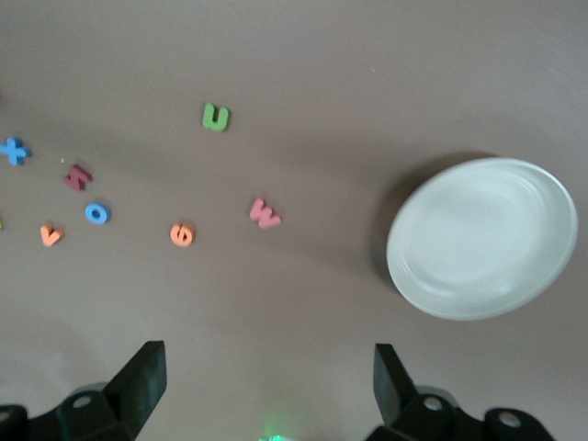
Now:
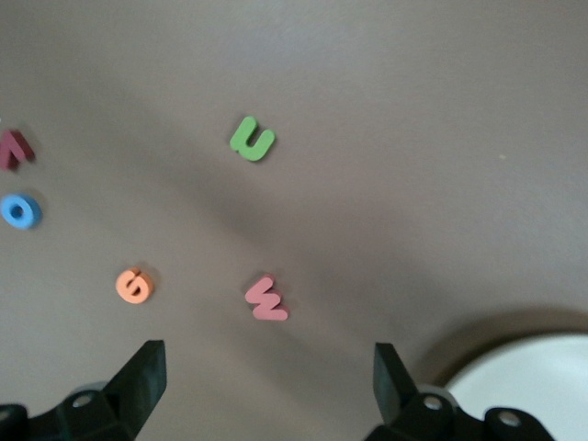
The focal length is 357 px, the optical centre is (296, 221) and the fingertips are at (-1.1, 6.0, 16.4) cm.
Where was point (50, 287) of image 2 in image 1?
[132, 254]
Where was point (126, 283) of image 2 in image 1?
[176, 234]
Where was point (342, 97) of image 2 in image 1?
[261, 70]
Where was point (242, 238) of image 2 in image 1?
[234, 180]
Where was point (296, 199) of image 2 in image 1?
[257, 145]
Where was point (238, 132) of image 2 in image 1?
[205, 116]
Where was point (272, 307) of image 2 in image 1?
[269, 218]
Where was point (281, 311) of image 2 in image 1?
[276, 218]
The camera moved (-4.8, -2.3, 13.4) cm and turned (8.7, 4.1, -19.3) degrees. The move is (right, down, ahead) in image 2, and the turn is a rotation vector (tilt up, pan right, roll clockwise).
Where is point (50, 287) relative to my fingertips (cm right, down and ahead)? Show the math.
In image 1: (132, 254)
Lens distortion: small
Without the rotation = (132, 254) rotated by (-8.7, -4.1, 19.3) degrees = (87, 247)
Shift in y = 247 - 287 = -40 px
Pixels from centre = 247 - 221 = 26 px
Depth = (focal length * move down - pixels from centre * move ahead) / shift = (357 * (-2.3) - 26 * 13.4) / (-40) = (-821.1 - 348.4) / (-40) = -1169.5 / (-40) = 29.2 cm
Right of the camera: about -20.4 cm
Down from the camera: about 5.4 cm
Offset = (right, down, depth) - fingertips = (-20.4, 5.4, 29.2) - (-1.1, 6.0, 16.4) = (-19.3, -0.6, 12.8) cm
Would the fingertips close on that exact spot? no
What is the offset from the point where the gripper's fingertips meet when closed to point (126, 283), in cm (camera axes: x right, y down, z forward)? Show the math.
In image 1: (176, 234)
Lens distortion: small
Without the rotation = (176, 234) rotated by (-8.7, -4.1, 19.3) degrees = (139, 242)
Shift in y = 242 - 283 = -41 px
Pixels from centre = 242 - 221 = 21 px
Depth = (focal length * move down - pixels from centre * move ahead) / shift = (357 * (-2.3) - 21 * 13.4) / (-41) = (-821.1 - 281.4) / (-41) = -1102.5 / (-41) = 26.9 cm
Right of the camera = (x - centre x) * depth / focal length = (126 - 296) * 26.9 / 357 = -12.8 cm
Down from the camera = (y - centre y) * depth / focal length = (283 - 221) * 26.9 / 357 = 4.7 cm
Offset = (right, down, depth) - fingertips = (-12.8, 4.7, 26.9) - (-1.1, 6.0, 16.4) = (-11.7, -1.3, 10.5) cm
Would the fingertips close on that exact spot? no
